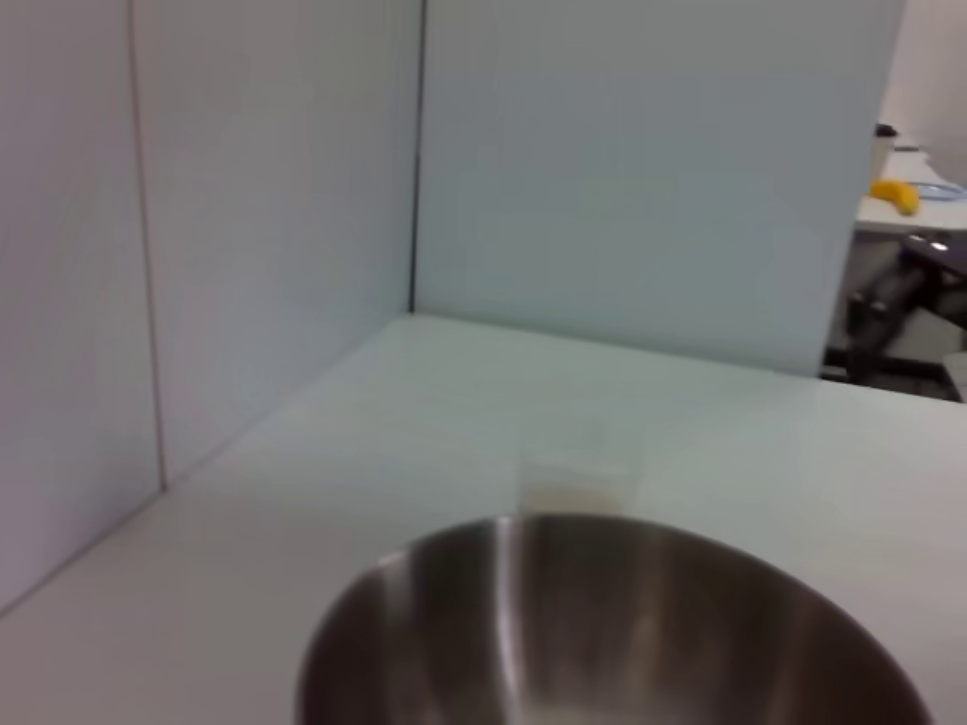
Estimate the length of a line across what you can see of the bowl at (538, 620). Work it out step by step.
True size ≈ 20.4 cm
Edge pixels: (325, 620), (851, 620)
Apparent size = 851 - 325 = 526 px
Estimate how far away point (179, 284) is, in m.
0.557
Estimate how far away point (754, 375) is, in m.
0.816
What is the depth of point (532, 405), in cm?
73.8
